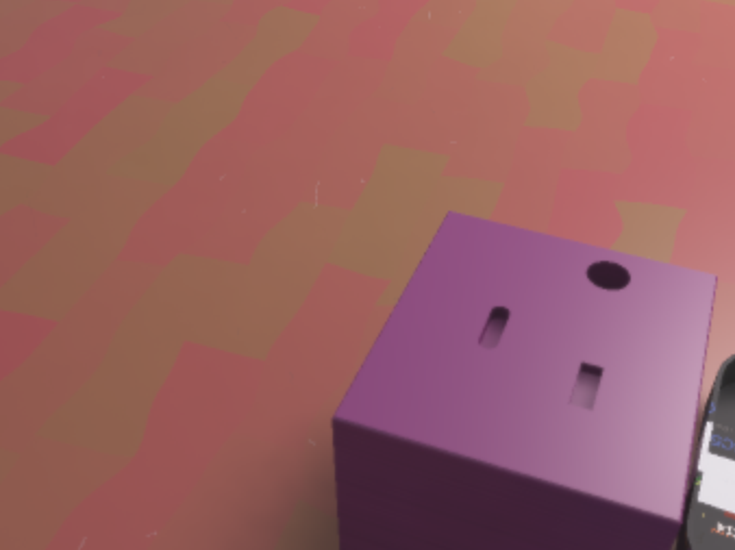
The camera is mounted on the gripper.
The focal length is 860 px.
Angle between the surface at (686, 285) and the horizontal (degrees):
0
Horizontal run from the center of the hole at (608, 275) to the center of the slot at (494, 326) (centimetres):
3.6
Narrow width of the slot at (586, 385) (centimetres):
0.5
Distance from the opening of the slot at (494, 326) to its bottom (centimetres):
0.4
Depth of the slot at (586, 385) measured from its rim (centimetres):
0.3
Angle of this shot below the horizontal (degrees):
41
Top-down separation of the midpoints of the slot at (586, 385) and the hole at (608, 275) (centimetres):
3.9
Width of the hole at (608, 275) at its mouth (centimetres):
1.1
